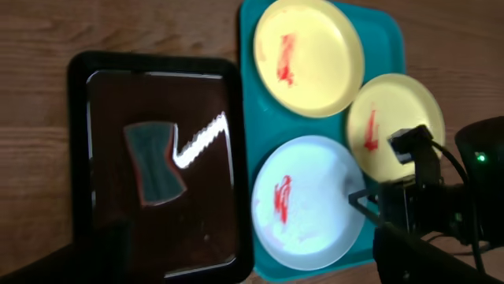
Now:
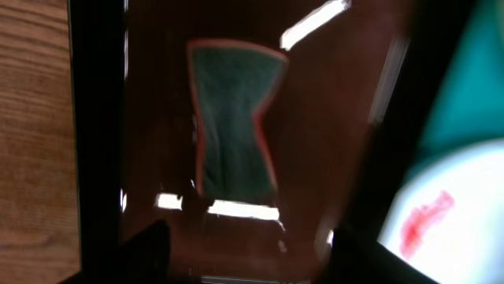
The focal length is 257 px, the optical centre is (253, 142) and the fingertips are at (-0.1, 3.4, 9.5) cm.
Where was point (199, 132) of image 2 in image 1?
[137, 170]
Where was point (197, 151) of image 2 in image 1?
[137, 181]
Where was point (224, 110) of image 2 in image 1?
[147, 152]
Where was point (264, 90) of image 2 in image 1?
[166, 140]
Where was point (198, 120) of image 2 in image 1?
[135, 163]
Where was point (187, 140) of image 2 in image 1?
[130, 177]
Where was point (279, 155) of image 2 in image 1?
[183, 172]
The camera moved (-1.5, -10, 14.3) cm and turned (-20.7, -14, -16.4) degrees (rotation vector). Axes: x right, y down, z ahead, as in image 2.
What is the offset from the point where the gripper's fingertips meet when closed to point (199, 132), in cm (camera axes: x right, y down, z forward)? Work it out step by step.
Match in image 1: (137, 170)
Lens distortion: small
With the camera's turn undone = (137, 170) rotated by (20.7, 14, 16.4) degrees = (213, 53)
Disparity in y = 53 − 132 = -79 px
Pixels from centre = 53 − 142 = -89 px
Depth = (focal length × move down − pixels from centre × move ahead) / disparity = (257 × (-10) − (-89) × 14.3) / (-79) = (-2570 − (-1272.7)) / (-79) = -1297.3 / (-79) = 16.4 cm
Right of the camera = (x − centre x) × depth / focal length = (199 − 253) × 16.4 / 257 = -3.4 cm
Down from the camera = (y − centre y) × depth / focal length = (132 − 142) × 16.4 / 257 = -0.6 cm
From the fingertips = (right, down, depth) − fingertips = (-3.4, -0.6, 16.4) − (-0.1, 3.4, 9.5) = (-3.3, -4.0, 6.9) cm
Between the fingers? no
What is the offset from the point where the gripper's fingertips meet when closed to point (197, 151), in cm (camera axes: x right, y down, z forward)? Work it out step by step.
Match in image 1: (137, 181)
Lens distortion: small
With the camera's turn undone = (137, 181) rotated by (20.7, 14, 16.4) degrees = (211, 64)
Disparity in y = 64 − 151 = -87 px
Pixels from centre = 64 − 142 = -78 px
Depth = (focal length × move down − pixels from centre × move ahead) / disparity = (257 × (-10) − (-78) × 14.3) / (-87) = (-2570 − (-1115.4)) / (-87) = -1454.6 / (-87) = 16.7 cm
Right of the camera = (x − centre x) × depth / focal length = (197 − 253) × 16.7 / 257 = -3.6 cm
Down from the camera = (y − centre y) × depth / focal length = (151 − 142) × 16.7 / 257 = 0.6 cm
From the fingertips = (right, down, depth) − fingertips = (-3.6, 0.6, 16.7) − (-0.1, 3.4, 9.5) = (-3.5, -2.8, 7.2) cm
Between the fingers? no
